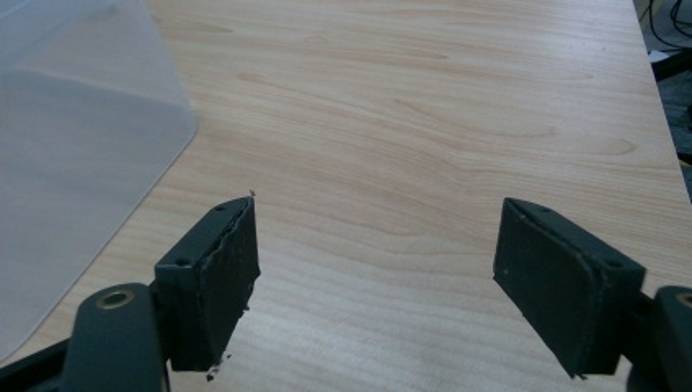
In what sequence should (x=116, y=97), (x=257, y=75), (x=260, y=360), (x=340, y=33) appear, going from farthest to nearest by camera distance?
(x=340, y=33)
(x=257, y=75)
(x=116, y=97)
(x=260, y=360)

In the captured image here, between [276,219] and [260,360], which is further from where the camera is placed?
[276,219]

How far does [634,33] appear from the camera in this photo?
26.6 centimetres

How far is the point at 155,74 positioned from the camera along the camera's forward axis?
0.601 ft

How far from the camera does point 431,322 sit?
0.150 m

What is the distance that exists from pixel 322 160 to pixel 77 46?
0.120 m

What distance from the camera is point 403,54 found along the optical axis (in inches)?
10.40

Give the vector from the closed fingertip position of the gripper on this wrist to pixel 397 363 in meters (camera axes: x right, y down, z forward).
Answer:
(0.012, 0.060, 0.028)

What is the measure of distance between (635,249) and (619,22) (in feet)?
0.695

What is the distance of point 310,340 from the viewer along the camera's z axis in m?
0.147

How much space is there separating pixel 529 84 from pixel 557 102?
0.074 feet

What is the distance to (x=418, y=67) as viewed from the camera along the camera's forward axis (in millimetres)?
254

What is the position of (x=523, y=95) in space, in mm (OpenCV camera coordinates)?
(117, -66, 231)

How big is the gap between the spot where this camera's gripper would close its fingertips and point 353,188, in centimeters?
8.1

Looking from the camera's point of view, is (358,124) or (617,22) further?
(617,22)

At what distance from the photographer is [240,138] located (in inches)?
8.65

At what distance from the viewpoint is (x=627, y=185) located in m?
0.185

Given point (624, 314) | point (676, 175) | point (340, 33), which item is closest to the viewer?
point (624, 314)

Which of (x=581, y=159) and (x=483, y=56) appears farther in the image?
(x=483, y=56)

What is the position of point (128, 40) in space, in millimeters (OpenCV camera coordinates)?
(-99, -71, 161)

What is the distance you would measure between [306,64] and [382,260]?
0.545 ft

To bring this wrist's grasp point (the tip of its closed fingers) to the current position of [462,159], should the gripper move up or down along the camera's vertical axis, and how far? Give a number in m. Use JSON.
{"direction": "up", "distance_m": 0.027}

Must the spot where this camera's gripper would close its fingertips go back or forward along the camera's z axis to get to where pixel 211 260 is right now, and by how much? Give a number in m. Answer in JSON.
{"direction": "back", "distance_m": 0.043}

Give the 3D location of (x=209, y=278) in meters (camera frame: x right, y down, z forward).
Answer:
(-0.026, 0.016, 0.068)

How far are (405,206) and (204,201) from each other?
0.353ft

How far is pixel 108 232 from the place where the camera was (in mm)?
178

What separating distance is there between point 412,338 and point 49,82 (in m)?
0.174
